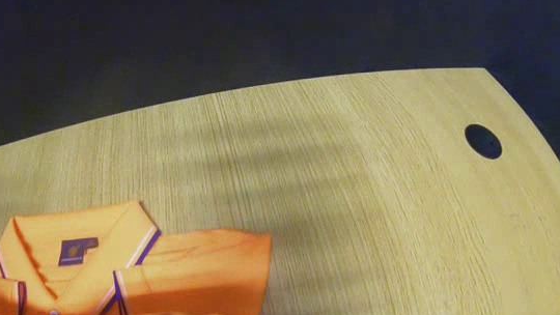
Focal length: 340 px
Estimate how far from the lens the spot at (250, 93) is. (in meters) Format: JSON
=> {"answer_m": 0.382}
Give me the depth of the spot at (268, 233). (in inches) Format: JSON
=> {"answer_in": 10.4}
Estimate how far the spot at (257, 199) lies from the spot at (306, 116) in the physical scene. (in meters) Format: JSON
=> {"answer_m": 0.126}
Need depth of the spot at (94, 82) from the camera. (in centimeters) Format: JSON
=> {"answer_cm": 30.8}
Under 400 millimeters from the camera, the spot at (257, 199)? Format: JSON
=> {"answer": true}
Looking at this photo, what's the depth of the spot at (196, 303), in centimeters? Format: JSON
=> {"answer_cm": 22.1}
